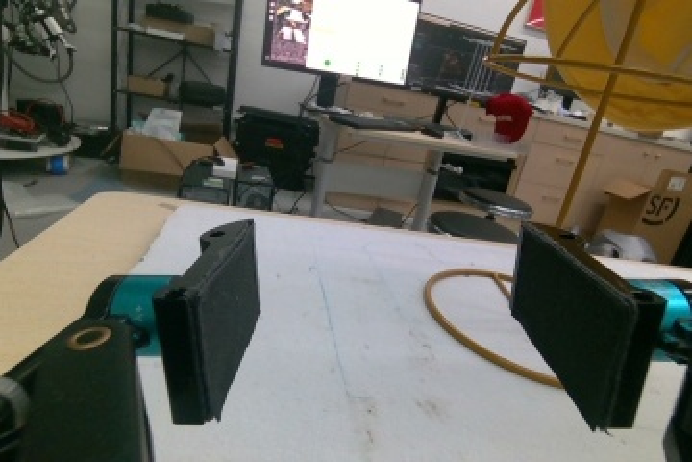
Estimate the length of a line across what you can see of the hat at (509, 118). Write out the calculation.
Real size ~ 19.4 cm
Edge pixels: (509, 95), (509, 143)
Size in pixels = 143 - 95 = 48 px
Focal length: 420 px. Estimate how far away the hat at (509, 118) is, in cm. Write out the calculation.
Depth = focal length * real size / size in pixels = 420 * 19.4 / 48 = 169.7 cm
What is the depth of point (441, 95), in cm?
195.5
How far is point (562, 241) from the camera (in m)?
0.091
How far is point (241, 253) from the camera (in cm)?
9.0
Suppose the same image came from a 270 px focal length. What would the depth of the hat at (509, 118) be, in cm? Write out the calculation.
Depth = focal length * real size / size in pixels = 270 * 19.4 / 48 = 109.1 cm
